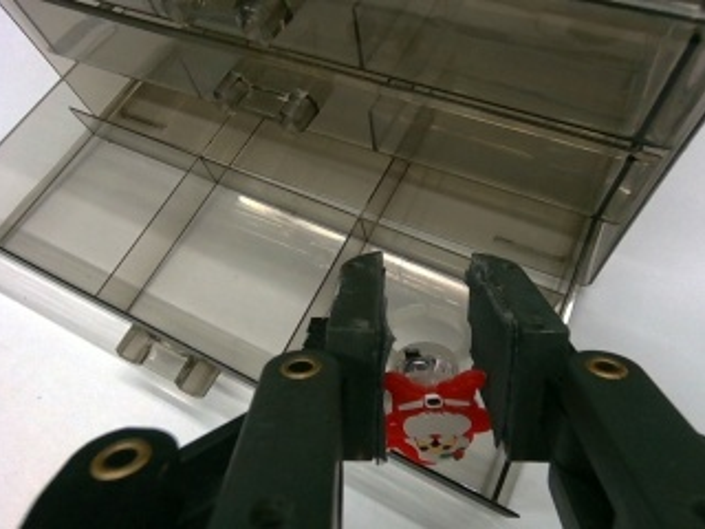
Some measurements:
[INFO] camera depth of pixel [38, 139]: 21.0 cm
[INFO] pixel [25, 466] depth from viewpoint: 16.6 cm
[INFO] pixel [225, 137] distance to camera: 21.8 cm
[INFO] distance from pixel [644, 283] to pixel [38, 139]: 24.8 cm
[INFO] nearest to cam (pixel [395, 23]|pixel [404, 184]): pixel [395, 23]
[INFO] camera depth of pixel [311, 294]: 17.9 cm
